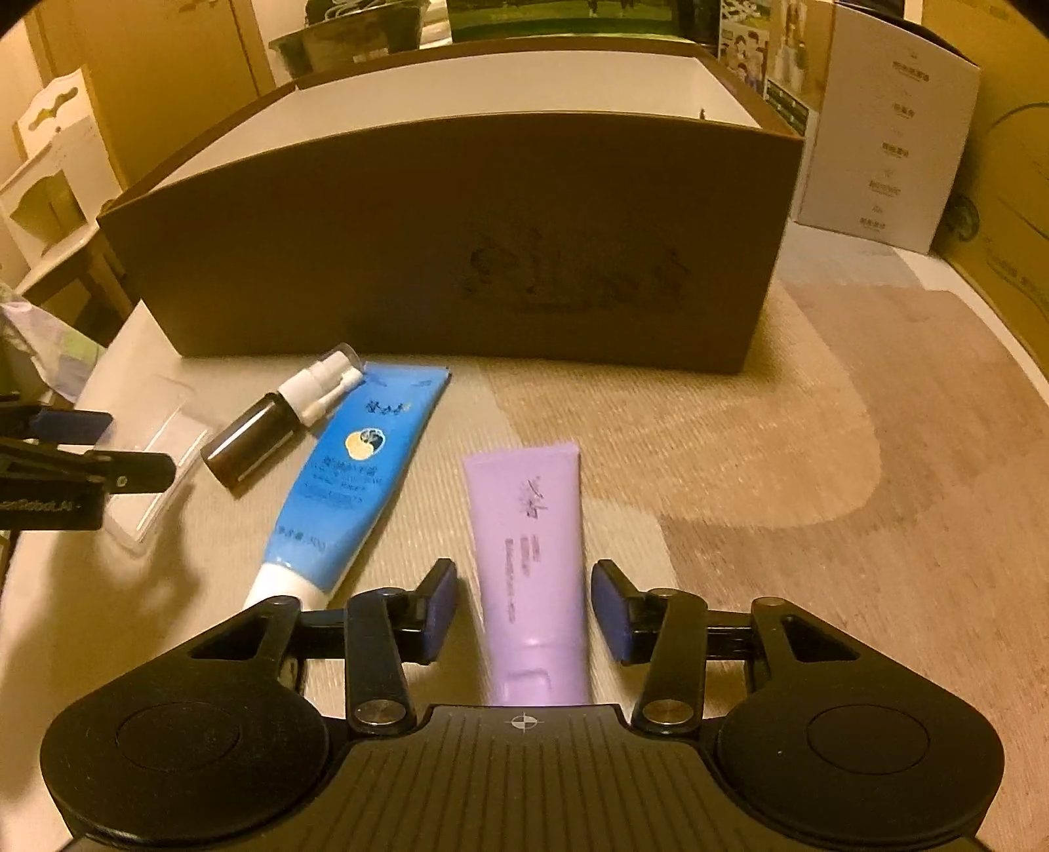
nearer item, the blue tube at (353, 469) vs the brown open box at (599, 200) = the brown open box
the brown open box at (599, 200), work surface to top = 11.8 cm
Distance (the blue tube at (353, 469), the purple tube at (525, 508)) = 7.9 cm
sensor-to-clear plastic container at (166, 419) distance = 23.6 cm
